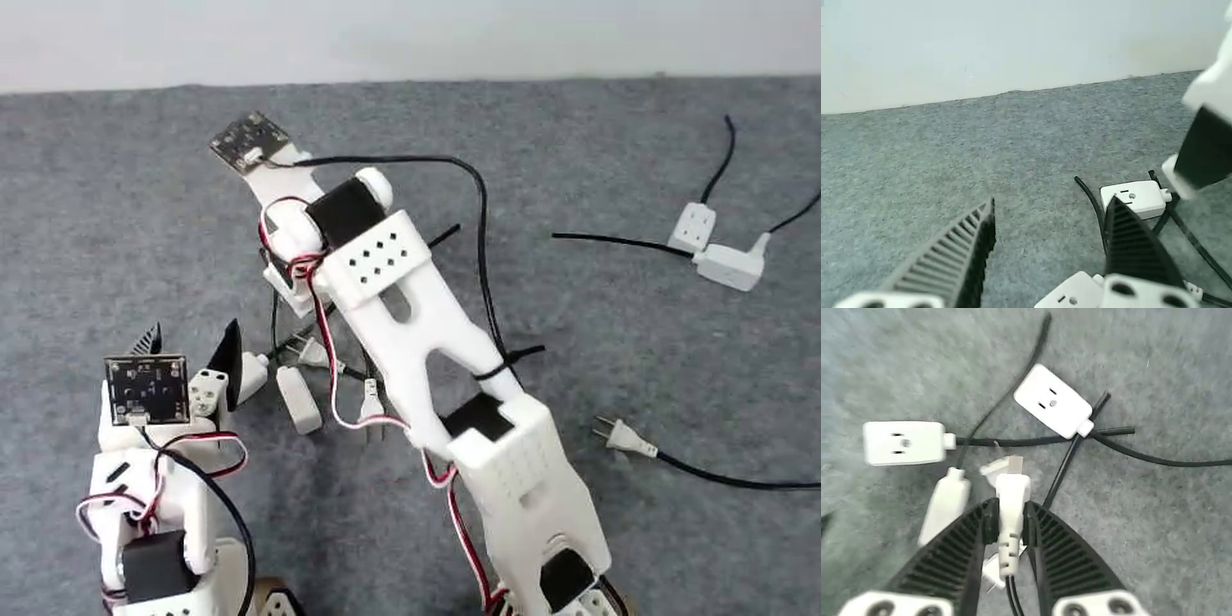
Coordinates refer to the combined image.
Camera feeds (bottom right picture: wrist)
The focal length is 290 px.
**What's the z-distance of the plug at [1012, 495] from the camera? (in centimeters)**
12.2 cm

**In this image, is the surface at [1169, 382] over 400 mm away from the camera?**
no

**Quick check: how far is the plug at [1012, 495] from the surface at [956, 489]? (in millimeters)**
88 mm

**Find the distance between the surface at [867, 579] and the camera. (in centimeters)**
22.9 cm

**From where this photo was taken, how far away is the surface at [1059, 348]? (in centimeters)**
21.4 cm

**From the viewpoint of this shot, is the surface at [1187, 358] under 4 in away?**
no

